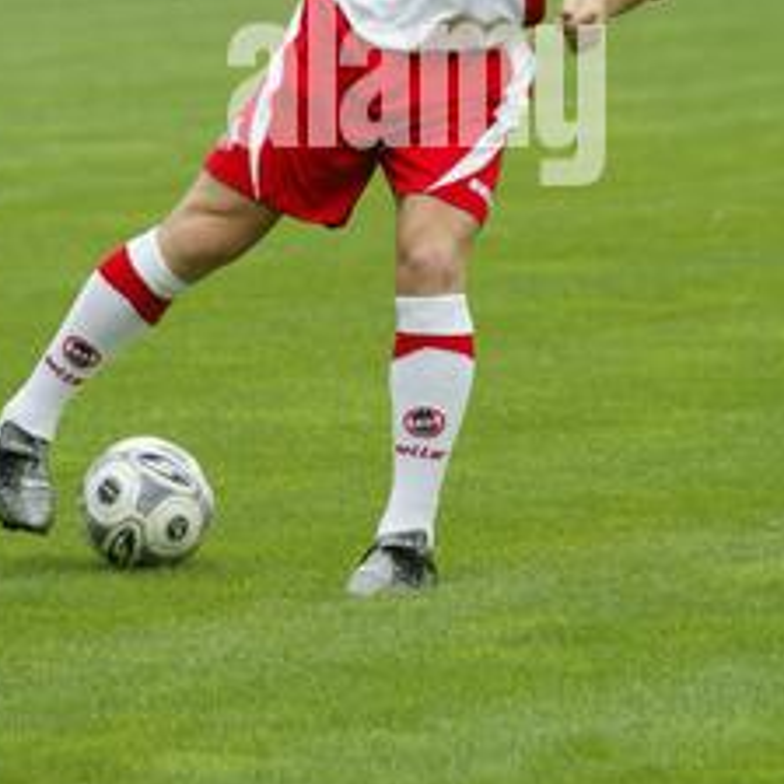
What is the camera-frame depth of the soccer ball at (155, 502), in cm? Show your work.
Opposite edges: (81, 502), (215, 502)
Physical span across the view: about 28.1 cm
Span in the image = 215 - 81 = 134 px
Focal length: about 9010 px
Depth = focal length * physical span / span in the image = 9010 * 28.1 / 134 = 1889.4 cm
